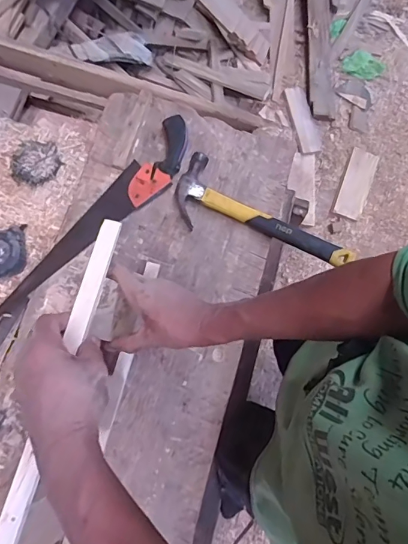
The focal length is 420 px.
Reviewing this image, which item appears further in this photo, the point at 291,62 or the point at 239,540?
the point at 291,62

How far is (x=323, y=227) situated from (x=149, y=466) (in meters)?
1.046

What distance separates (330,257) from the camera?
2.373ft

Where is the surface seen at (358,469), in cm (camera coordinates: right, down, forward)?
(10.8, 13.5, 29.2)

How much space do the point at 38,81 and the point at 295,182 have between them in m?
0.887

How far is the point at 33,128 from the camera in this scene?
81.3 centimetres

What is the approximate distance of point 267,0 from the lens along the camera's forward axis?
1.542m

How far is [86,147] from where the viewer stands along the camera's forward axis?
2.628ft

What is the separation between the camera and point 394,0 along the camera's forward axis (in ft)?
5.501

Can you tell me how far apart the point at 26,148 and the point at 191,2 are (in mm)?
1101

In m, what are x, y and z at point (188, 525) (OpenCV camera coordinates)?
(-0.020, 0.366, 0.646)

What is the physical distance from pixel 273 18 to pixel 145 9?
0.489 metres

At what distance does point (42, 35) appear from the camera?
116.0 cm

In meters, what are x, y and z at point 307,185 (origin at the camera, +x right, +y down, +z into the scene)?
(0.372, -0.314, 1.448)

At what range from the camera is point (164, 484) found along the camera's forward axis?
25.89 inches

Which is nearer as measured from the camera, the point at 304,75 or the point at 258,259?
the point at 258,259

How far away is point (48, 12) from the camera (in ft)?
3.788

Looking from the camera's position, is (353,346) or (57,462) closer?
(57,462)

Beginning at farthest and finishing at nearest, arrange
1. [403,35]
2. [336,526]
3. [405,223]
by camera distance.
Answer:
[403,35] > [405,223] > [336,526]

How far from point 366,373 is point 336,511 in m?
0.110

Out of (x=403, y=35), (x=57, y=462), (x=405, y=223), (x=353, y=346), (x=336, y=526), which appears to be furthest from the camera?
(x=403, y=35)

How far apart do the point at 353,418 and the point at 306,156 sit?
4.136 ft

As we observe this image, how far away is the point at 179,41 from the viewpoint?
1.497m
